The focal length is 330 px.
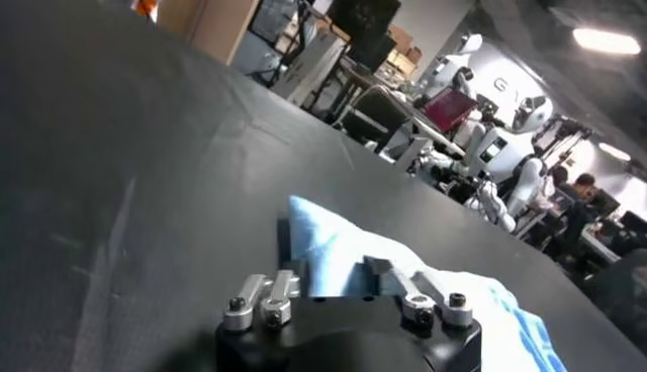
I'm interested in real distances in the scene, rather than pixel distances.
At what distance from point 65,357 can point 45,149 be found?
0.431 feet

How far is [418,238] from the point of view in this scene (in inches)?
16.83

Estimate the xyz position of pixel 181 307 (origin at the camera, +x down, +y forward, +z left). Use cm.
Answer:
(6.2, 17.1, 7.4)

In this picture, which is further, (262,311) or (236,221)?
(236,221)

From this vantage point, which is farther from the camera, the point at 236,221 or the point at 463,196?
the point at 463,196

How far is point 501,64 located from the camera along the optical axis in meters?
6.111

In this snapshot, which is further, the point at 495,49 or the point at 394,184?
the point at 495,49

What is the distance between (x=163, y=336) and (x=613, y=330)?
0.816 metres

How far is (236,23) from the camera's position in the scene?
4.320 feet

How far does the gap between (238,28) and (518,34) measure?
639.0 centimetres

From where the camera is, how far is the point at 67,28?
32.4 centimetres

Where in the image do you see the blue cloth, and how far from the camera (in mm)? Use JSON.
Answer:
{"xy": [339, 253], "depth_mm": 242}

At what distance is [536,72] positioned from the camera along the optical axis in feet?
19.484

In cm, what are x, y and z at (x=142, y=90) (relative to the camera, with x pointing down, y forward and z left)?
(-9.3, 31.6, 17.4)

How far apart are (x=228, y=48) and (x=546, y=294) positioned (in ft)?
4.304

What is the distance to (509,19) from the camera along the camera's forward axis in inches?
233.21

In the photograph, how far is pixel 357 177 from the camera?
471 mm

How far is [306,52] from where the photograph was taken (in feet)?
8.884
